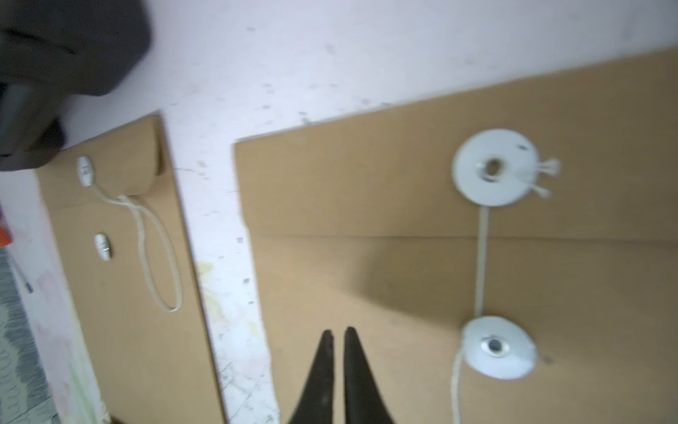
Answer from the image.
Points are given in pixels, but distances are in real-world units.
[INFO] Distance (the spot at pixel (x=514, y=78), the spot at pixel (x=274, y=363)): 7.0 in
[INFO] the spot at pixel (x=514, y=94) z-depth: 3.1 in
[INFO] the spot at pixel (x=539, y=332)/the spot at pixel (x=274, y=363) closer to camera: the spot at pixel (x=539, y=332)
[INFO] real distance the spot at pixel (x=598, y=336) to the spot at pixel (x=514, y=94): 3.1 in
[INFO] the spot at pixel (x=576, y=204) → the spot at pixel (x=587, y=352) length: 1.9 in
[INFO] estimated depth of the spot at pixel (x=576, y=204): 3.0 in
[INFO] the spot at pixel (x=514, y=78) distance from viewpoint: 3.1 in
